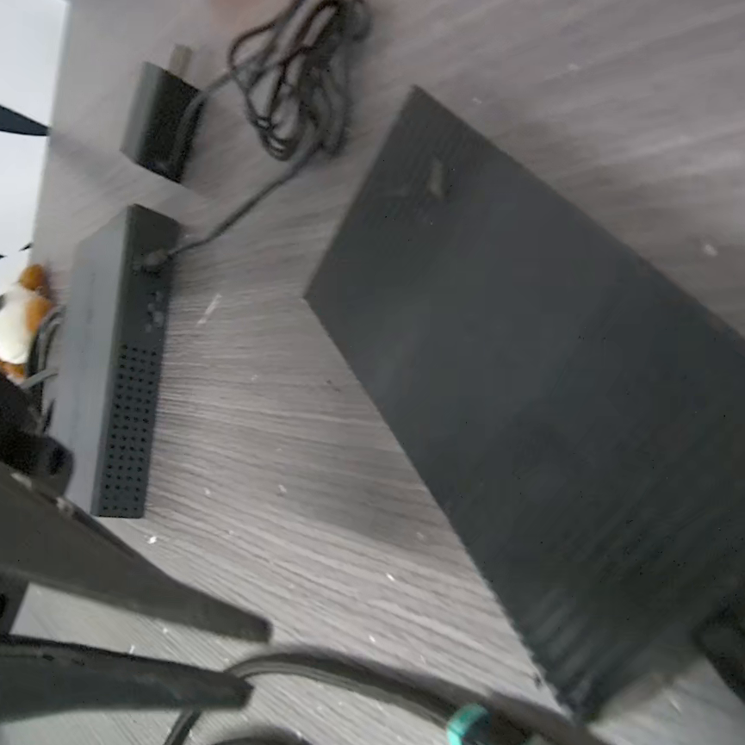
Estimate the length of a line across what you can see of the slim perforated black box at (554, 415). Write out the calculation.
True span ~ 6.4 cm
Edges: (460, 537), (663, 276)
Apparent span = sqrt((663 - 460)**2 + (537 - 276)**2) = 331 px
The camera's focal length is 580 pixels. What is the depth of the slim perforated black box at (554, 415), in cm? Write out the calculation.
Distance = focal length * true span / apparent span = 580 * 6.4 / 331 = 11.2 cm
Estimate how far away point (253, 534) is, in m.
0.24
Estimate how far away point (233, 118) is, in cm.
29.7
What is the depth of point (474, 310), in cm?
13.4
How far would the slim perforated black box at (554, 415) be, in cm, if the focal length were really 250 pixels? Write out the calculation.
Distance = focal length * true span / apparent span = 250 * 6.4 / 331 = 4.8 cm
